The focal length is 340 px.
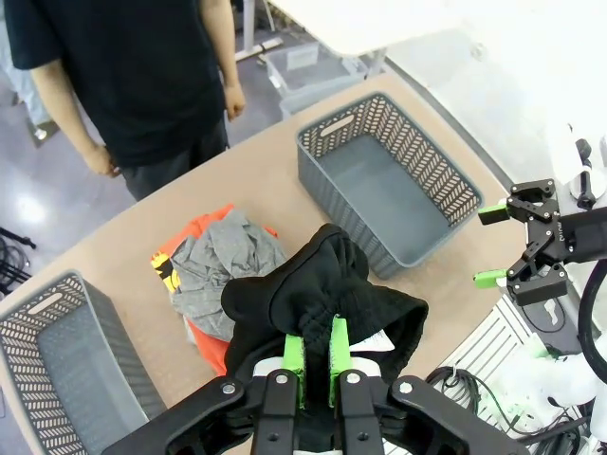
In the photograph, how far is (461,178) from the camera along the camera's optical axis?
0.580m

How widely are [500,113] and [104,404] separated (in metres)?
1.996

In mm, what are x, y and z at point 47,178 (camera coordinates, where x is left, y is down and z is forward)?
(1462, -281, 1578)

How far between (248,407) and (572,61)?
1694 mm

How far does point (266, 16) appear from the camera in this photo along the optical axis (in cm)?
214.3

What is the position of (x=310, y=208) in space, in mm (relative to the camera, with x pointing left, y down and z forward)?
(-15, -38, 664)

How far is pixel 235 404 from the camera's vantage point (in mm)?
90

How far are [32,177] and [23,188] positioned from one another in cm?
8.9

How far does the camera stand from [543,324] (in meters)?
1.511

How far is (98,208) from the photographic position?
1.536 m

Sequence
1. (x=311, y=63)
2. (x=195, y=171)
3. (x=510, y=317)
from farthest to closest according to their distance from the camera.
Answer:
(x=311, y=63) → (x=510, y=317) → (x=195, y=171)

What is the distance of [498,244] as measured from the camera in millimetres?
666

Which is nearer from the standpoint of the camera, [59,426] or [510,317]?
[59,426]

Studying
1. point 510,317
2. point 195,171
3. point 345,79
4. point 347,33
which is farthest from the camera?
point 345,79

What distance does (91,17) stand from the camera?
411 millimetres

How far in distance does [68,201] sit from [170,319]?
1.440 meters

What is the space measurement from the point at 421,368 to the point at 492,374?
0.969 ft

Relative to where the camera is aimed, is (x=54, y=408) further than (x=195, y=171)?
No

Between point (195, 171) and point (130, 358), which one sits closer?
point (130, 358)

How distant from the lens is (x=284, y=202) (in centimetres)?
66.5

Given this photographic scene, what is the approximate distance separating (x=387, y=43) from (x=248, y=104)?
1137mm

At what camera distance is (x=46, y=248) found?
56.56 inches

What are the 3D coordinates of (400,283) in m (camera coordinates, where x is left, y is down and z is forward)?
(-0.183, 0.105, 0.619)
